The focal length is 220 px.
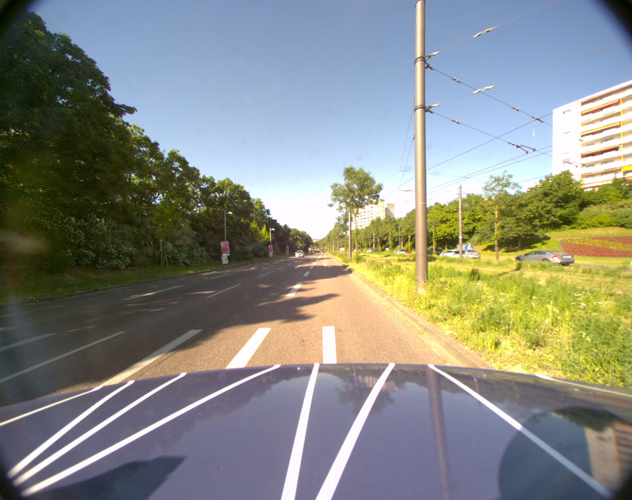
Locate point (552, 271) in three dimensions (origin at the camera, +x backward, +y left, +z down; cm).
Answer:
(-1285, -1360, 109)

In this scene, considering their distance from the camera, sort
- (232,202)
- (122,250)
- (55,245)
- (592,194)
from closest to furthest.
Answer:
(55,245)
(122,250)
(232,202)
(592,194)

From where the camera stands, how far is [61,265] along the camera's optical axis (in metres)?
11.7

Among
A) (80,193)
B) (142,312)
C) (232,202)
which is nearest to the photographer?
(142,312)

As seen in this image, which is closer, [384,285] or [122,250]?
[384,285]

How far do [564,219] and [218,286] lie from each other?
50641 millimetres

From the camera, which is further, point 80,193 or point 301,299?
point 80,193

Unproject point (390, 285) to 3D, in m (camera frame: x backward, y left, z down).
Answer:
(-8.18, -2.70, 1.21)

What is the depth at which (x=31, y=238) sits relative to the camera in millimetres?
11789

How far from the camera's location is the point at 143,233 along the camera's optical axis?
64.8 feet

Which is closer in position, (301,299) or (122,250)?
(301,299)

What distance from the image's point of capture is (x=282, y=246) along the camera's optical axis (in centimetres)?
7388

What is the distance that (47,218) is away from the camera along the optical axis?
13409 millimetres

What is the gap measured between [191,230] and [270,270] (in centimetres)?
1171

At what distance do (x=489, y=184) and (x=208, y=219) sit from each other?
104ft

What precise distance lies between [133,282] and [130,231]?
7.40 meters

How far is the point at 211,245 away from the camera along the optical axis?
93.3ft

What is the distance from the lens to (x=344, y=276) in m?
13.6

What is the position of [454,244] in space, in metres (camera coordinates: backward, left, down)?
(-51.85, -31.99, -1.96)

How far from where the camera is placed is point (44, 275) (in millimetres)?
11233

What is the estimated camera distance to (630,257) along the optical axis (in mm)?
24127

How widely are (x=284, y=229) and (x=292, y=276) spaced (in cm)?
4683

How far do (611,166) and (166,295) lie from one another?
94.5 m
